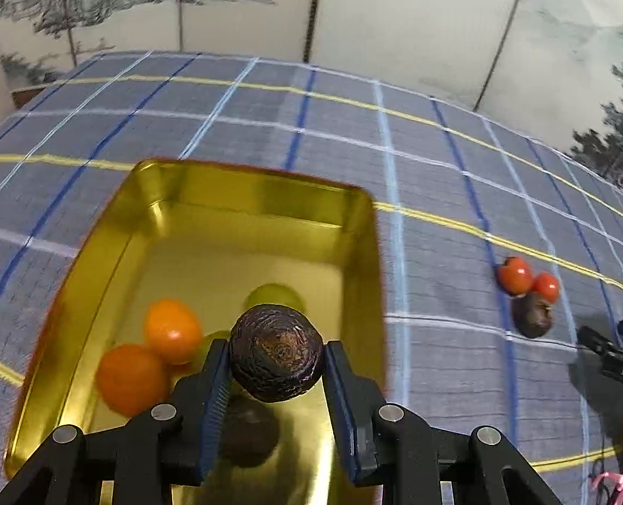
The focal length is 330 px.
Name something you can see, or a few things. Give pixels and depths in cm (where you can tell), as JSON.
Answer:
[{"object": "green fruit", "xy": [274, 298]}, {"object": "gold tin", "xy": [219, 187], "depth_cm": 24.1}, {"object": "dark wrinkled fruit", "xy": [277, 359], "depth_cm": 10.3}]

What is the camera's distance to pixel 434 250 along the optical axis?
10.93 inches

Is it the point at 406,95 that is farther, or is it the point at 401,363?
the point at 406,95

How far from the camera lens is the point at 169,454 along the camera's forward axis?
0.060m

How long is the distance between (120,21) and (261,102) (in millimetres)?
966

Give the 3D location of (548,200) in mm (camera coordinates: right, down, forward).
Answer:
(348, -76, 391)

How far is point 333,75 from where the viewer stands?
491 millimetres

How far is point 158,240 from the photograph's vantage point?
23.1 centimetres

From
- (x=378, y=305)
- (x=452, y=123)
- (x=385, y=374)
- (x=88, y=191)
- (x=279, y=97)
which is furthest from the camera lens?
(x=452, y=123)

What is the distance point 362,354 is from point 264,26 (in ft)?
2.953

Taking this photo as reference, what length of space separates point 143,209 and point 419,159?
0.301 m

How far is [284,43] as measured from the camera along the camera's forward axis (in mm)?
772

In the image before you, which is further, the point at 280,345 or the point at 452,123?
the point at 452,123

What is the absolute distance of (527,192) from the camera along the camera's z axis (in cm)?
38.6

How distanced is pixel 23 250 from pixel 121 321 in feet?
0.421

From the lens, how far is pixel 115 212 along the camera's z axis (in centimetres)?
19.3

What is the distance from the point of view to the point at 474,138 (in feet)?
1.461

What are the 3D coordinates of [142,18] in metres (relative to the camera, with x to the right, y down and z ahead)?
(-0.550, -0.818, 0.824)
